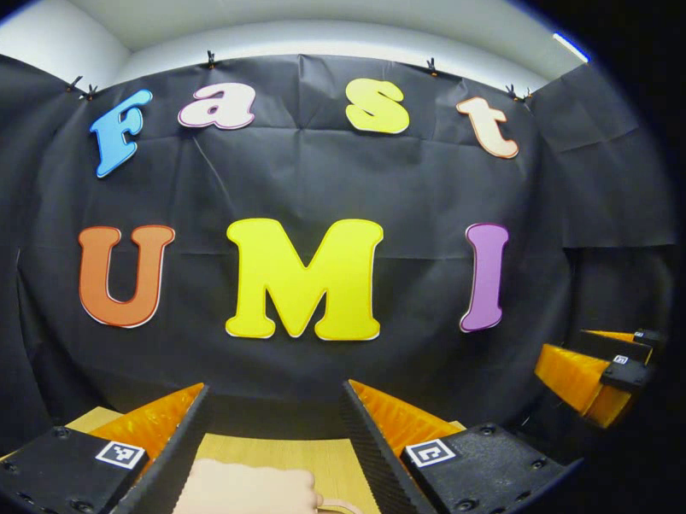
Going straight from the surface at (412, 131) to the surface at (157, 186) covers 658 millimeters.
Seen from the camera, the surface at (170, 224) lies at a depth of 504 millimeters.
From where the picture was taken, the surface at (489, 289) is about 606 millimeters away.
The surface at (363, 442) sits 91 millimeters from the camera.
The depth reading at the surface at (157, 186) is 508 millimeters.
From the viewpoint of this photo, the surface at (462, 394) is 578 millimeters away.
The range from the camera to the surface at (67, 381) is 361 millimeters.
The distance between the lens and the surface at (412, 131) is 631 millimeters.
